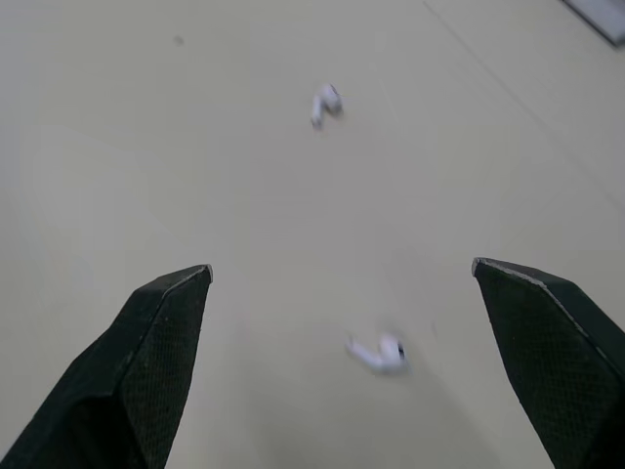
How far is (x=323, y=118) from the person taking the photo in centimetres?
26.3

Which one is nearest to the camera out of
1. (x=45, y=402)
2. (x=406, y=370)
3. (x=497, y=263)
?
(x=45, y=402)

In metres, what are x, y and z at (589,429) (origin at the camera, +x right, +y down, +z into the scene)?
(0.045, 0.032, 0.062)

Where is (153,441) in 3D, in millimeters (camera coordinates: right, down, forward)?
(-28, 35, 65)

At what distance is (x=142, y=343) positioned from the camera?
2.49 inches

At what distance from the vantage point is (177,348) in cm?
7.7

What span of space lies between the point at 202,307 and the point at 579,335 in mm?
80

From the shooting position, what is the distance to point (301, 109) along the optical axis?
0.864ft

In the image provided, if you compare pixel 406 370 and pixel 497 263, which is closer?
pixel 497 263

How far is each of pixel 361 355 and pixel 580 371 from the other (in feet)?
0.400

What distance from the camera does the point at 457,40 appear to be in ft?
1.095

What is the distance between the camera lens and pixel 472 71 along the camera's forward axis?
0.319 metres

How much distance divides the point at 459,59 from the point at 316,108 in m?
0.150

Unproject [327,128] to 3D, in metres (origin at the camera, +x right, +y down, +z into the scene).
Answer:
(0.009, -0.075, 0.261)

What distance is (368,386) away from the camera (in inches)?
6.66

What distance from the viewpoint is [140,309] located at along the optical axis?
7.1 cm

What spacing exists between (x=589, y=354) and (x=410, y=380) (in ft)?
0.392

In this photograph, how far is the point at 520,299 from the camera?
0.081m

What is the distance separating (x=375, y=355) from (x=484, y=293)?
0.301ft

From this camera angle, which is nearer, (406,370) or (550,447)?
(550,447)

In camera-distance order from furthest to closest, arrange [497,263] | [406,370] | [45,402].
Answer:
[406,370]
[497,263]
[45,402]
